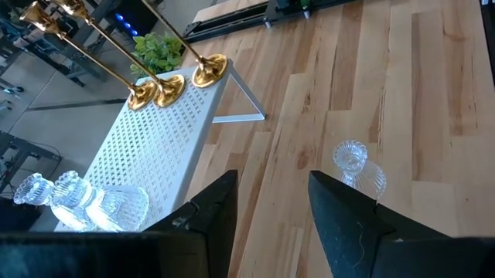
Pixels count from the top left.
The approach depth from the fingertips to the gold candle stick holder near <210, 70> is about 12 inches.
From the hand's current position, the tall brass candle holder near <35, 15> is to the left.
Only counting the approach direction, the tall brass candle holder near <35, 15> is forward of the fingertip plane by 10 inches.
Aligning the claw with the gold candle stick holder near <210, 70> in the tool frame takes 3 inches left and 1 inch up.
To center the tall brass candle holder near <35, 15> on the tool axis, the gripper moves 11 inches left and 4 inches up.
